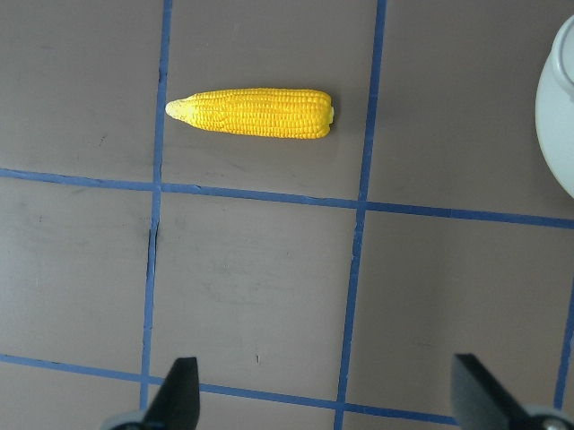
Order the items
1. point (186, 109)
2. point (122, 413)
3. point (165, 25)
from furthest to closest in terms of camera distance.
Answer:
point (122, 413), point (165, 25), point (186, 109)

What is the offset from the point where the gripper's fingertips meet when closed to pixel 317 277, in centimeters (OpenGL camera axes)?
(1.9, -1.4, -31.8)

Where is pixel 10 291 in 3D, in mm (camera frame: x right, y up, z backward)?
(-354, -98, -521)

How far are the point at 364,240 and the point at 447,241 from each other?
9.1cm

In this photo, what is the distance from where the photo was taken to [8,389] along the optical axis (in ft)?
1.75

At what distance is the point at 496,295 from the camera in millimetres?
459

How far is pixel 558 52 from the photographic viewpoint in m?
0.32

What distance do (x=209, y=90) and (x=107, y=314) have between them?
29.9 cm

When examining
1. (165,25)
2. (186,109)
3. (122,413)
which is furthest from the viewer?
(122,413)

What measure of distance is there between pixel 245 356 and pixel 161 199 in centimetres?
21.2

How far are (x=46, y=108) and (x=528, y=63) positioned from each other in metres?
0.55

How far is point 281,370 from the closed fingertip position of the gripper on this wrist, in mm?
357

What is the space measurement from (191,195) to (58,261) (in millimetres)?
189

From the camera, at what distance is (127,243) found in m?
0.50

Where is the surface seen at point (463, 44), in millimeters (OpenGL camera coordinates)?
(183, 181, -441)

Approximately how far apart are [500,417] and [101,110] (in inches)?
19.75

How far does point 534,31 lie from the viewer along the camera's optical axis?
43.3 cm

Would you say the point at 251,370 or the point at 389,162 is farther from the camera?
the point at 251,370

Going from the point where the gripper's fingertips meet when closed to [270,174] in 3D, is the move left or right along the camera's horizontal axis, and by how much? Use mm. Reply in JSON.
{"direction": "left", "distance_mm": 35}

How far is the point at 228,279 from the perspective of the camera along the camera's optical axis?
0.49m

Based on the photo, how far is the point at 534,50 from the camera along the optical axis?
1.424ft

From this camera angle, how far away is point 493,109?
443 millimetres

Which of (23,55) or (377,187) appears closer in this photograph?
(377,187)

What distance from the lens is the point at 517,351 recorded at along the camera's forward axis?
46.2 cm

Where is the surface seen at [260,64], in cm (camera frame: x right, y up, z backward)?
(-3.4, 16.9, -46.6)

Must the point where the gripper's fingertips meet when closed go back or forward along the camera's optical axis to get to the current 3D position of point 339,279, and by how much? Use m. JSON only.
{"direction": "forward", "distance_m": 0.316}
